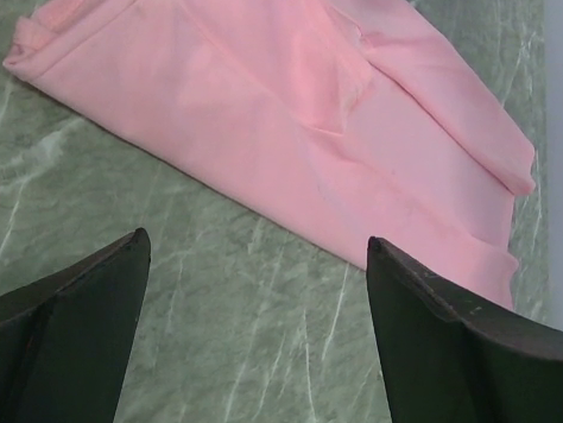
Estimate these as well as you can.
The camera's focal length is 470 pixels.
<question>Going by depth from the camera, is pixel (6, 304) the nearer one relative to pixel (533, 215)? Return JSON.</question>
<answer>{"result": true}</answer>
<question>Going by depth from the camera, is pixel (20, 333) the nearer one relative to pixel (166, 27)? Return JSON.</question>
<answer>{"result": true}</answer>
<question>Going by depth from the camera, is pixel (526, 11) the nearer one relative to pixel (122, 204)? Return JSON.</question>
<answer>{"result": false}</answer>
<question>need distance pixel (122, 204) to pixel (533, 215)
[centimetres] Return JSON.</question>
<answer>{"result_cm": 61.4}</answer>
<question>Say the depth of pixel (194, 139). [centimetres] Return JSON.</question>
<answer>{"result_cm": 30.1}</answer>
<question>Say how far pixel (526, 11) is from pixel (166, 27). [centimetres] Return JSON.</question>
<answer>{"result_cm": 60.0}</answer>
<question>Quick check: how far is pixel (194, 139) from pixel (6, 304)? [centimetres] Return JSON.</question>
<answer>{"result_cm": 22.3}</answer>
